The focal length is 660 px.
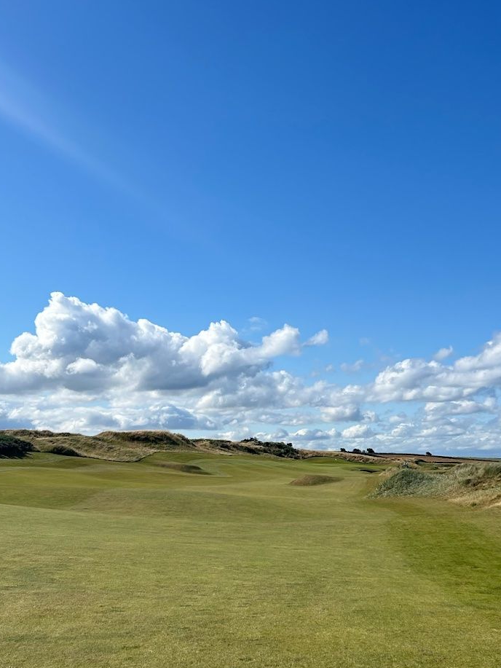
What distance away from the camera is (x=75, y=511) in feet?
96.2

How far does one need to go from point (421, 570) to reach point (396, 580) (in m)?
2.08

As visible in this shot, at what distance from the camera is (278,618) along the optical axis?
1076cm

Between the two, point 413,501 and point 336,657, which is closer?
point 336,657

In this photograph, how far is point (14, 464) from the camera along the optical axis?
69238 mm

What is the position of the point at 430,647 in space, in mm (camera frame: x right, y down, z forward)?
(2579, 4529, 9338)

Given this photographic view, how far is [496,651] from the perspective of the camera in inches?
370

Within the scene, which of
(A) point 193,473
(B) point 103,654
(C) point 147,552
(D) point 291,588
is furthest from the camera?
(A) point 193,473

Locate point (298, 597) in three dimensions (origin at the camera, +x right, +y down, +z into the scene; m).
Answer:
(0.90, 5.06, 12.43)

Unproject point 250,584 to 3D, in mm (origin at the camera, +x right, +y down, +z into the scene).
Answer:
(-11, 5237, 13522)

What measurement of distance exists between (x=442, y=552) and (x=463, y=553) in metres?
0.64

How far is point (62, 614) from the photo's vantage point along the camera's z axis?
1060 cm

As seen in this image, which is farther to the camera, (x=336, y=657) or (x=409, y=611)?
(x=409, y=611)

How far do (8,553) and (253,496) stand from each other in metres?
23.5

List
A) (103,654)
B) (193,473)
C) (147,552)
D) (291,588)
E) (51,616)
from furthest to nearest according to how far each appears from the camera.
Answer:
(193,473), (147,552), (291,588), (51,616), (103,654)

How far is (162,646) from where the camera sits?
8982mm

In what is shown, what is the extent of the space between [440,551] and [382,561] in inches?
126

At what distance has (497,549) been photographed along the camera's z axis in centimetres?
2069

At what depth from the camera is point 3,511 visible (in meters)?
26.5

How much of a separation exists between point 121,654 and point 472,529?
20915mm

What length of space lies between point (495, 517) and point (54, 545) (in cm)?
2078

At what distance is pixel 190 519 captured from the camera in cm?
2734
